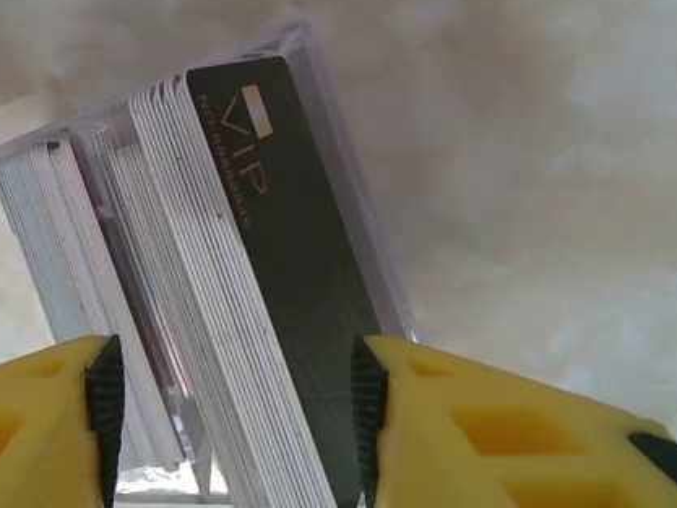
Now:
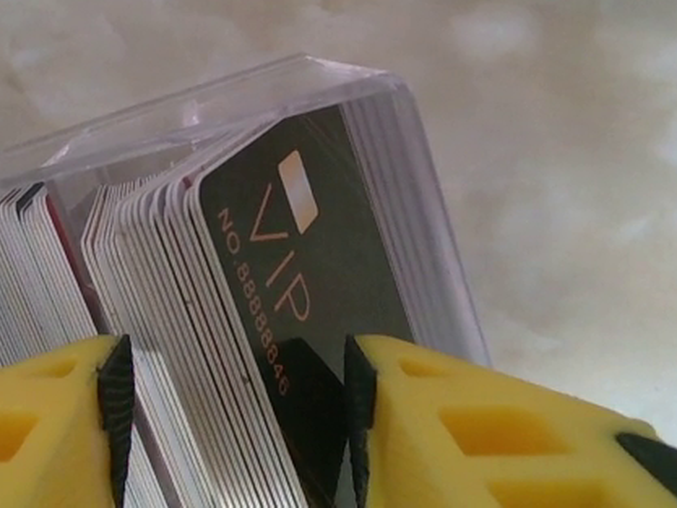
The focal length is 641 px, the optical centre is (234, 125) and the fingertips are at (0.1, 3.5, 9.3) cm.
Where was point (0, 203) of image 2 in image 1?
[36, 143]
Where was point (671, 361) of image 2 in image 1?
[604, 278]
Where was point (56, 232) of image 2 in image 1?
[78, 169]
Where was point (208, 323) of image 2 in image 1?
[193, 174]
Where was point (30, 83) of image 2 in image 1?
[68, 87]
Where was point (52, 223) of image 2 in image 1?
[75, 160]
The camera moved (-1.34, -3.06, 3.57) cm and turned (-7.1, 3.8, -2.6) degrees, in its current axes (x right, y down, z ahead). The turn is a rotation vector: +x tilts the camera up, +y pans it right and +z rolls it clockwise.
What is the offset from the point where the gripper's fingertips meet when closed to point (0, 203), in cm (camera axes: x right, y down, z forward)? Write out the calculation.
Match in image 1: (36, 143)
Lens distortion: small
Corrected for the turn = (36, 143) rotated by (7.1, -3.8, 2.6) degrees = (-12, 53)
Parallax in y = 53 - 203 = -150 px
Pixels from centre = 53 - 125 = -72 px
Depth = (focal length * move down - pixels from centre * move ahead) / parallax = (641 * (-3.06) - (-72) * 3.57) / (-150) = (-1961.46 - (-257.04)) / (-150) = -1704.42 / (-150) = 11.4 cm
Right of the camera = (x - centre x) * depth / focal length = (0 - 234) * 11.4 / 641 = -4.2 cm
Down from the camera = (y - centre y) * depth / focal length = (203 - 125) * 11.4 / 641 = 1.4 cm
Offset = (right, down, depth) - fingertips = (-4.2, 1.4, 11.4) - (0.1, 3.5, 9.3) = (-4.3, -2.1, 2.1) cm
Between the fingers? no
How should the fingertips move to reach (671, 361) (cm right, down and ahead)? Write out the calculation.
Match in image 1: (604, 278)
Lens distortion: small
Corrected for the turn = (604, 278) rotated by (7.1, -3.8, 2.6) degrees = (537, 207)
Parallax in y = 207 - 361 = -154 px
Pixels from centre = 207 - 125 = 82 px
Depth = (focal length * move down - pixels from centre * move ahead) / parallax = (641 * (-3.06) - 82 * 3.57) / (-154) = (-1961.46 - 292.74) / (-154) = -2254.2 / (-154) = 14.6 cm
Right of the camera ≈ 10.1 cm
Down from the camera ≈ 5.5 cm
Offset = (right, down, depth) - fingertips = (10.1, 5.5, 14.6) - (0.1, 3.5, 9.3) = (10.0, 2.0, 5.3) cm
Between the fingers? no
